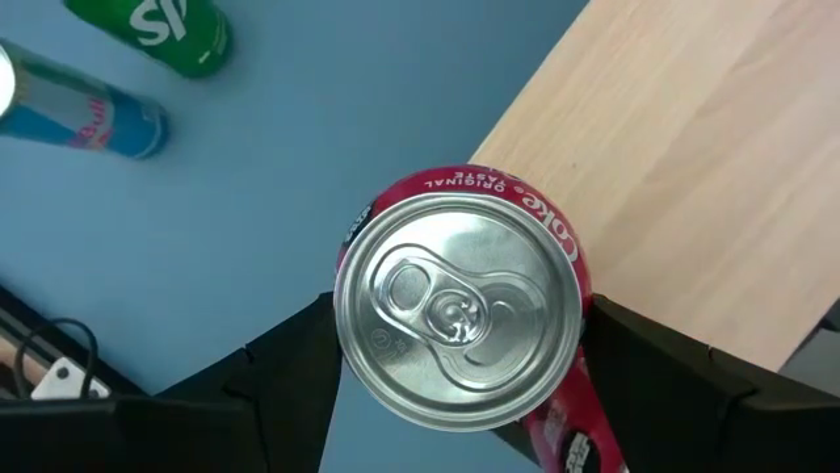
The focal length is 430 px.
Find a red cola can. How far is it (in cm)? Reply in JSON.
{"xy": [465, 287], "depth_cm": 9.8}
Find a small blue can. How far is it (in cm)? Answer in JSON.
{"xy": [62, 109], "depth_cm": 26.4}
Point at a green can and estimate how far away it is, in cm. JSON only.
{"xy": [176, 30], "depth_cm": 28.7}
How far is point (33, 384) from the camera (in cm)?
33.3
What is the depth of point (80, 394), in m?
0.331
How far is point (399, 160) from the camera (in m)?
0.361
